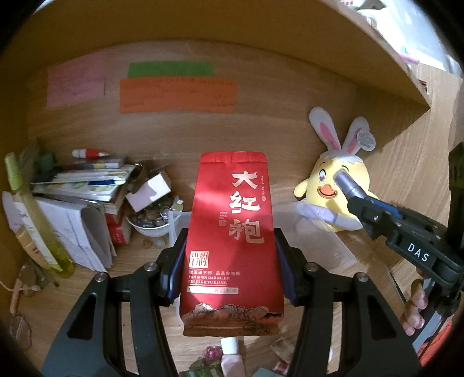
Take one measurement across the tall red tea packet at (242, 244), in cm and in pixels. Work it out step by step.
True size ≈ 5.1 cm
Edges: (186, 244), (275, 244)
Size in pixels = 275 − 186 = 89 px
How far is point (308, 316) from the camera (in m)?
0.047
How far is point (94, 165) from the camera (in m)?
0.233
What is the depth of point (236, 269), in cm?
8.7
